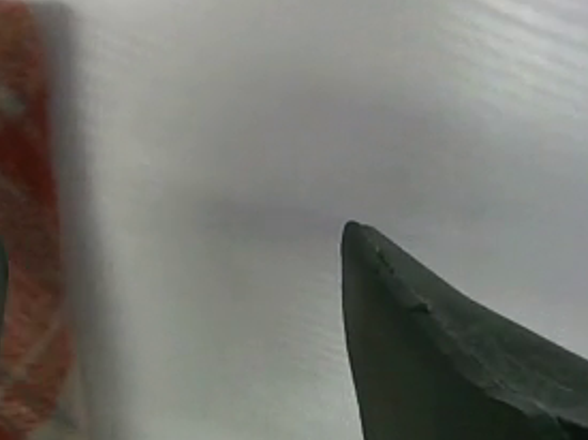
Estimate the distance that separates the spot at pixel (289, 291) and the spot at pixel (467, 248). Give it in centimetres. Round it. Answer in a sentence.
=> The spot at pixel (289, 291) and the spot at pixel (467, 248) are 4 centimetres apart.
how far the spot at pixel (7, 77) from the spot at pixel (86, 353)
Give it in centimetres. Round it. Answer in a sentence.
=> Between the spot at pixel (7, 77) and the spot at pixel (86, 353), the distance is 7 centimetres.
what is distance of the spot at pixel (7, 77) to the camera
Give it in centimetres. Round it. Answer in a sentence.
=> The scene depth at the spot at pixel (7, 77) is 16 centimetres.
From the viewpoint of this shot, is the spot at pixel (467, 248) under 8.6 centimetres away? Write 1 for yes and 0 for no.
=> 0
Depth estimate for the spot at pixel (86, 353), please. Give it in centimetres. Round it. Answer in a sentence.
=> The distance between the lens and the spot at pixel (86, 353) is 20 centimetres.
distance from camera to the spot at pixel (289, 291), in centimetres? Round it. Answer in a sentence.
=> Measured from the camera, the spot at pixel (289, 291) is 19 centimetres away.
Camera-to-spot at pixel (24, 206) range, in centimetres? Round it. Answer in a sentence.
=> From the viewpoint of this photo, the spot at pixel (24, 206) is 17 centimetres away.
